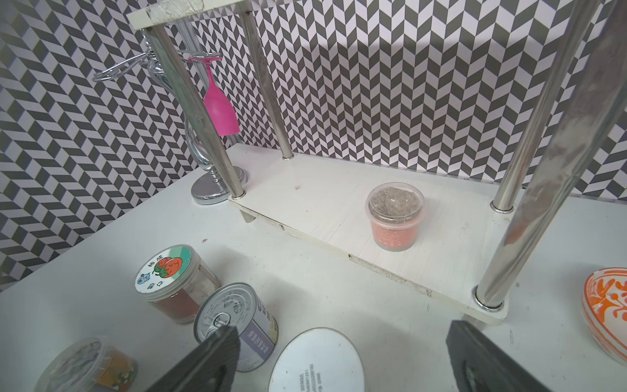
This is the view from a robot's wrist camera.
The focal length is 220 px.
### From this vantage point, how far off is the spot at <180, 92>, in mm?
326 millimeters

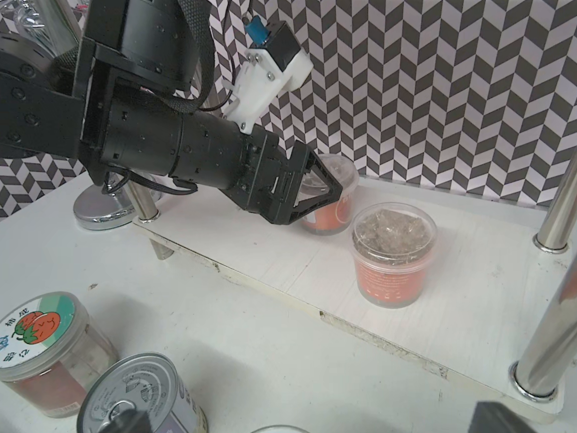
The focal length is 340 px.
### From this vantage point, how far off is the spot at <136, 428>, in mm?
87 millimeters

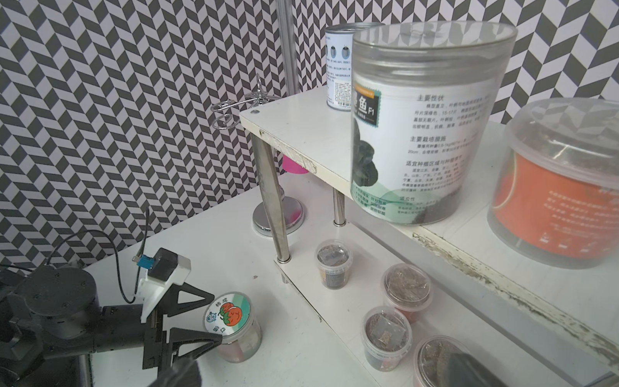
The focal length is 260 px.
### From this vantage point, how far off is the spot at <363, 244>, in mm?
544 millimeters

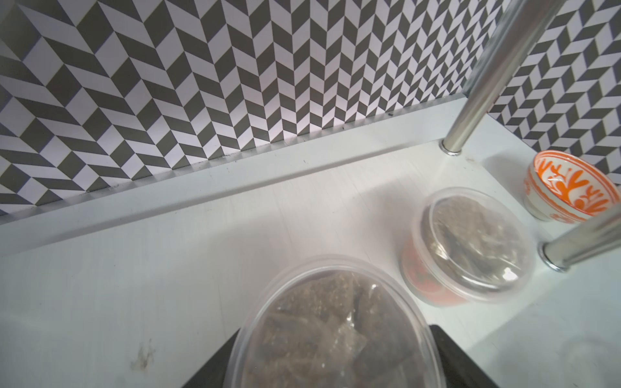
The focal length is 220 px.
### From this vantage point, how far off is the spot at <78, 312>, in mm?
150 millimeters

